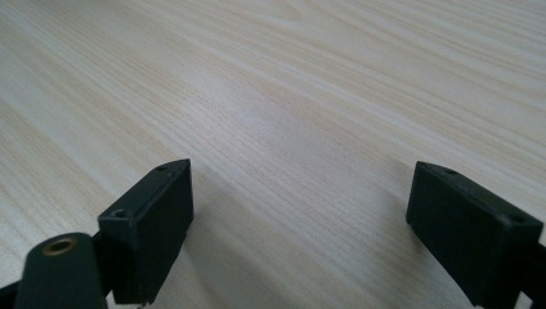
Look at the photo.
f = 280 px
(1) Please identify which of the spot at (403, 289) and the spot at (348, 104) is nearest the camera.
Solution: The spot at (403, 289) sits closer.
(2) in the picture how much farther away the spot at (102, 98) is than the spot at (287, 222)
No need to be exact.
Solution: My estimate is 1 inch.
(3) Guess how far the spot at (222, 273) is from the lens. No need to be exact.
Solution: Estimated at 4 inches.
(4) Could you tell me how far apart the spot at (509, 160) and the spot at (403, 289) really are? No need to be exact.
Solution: 3 inches
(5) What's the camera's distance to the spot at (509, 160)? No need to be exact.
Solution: It's about 5 inches away.
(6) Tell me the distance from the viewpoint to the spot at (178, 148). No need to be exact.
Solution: Close to 5 inches.
